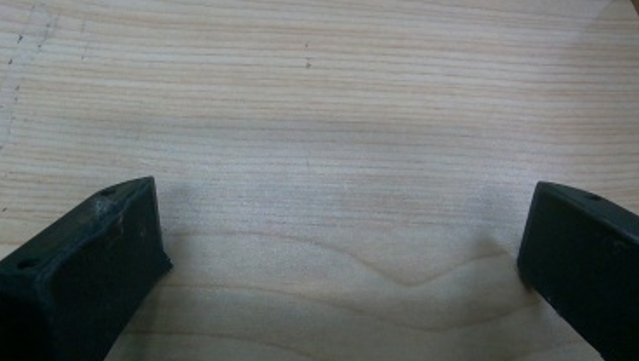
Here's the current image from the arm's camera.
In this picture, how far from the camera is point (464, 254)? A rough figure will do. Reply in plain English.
108 mm.
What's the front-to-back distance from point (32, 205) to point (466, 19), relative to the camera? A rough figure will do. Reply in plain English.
Around 35 mm, I think.
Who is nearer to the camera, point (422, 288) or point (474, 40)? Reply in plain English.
Closer: point (422, 288)
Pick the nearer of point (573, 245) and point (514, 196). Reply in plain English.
Point (573, 245) is the nearer one.
